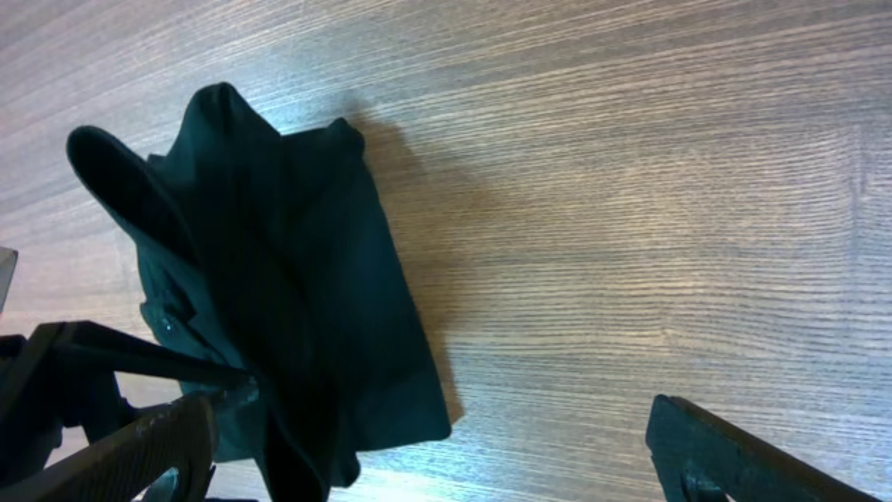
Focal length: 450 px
> Approach-axis distance from fingertips to the garment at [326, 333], please.
a: 160 mm b: 90 mm c: 51 mm
a
> Work out how far left or right the garment is from the claw.
a: 72 mm to the right b: 72 mm to the left
b
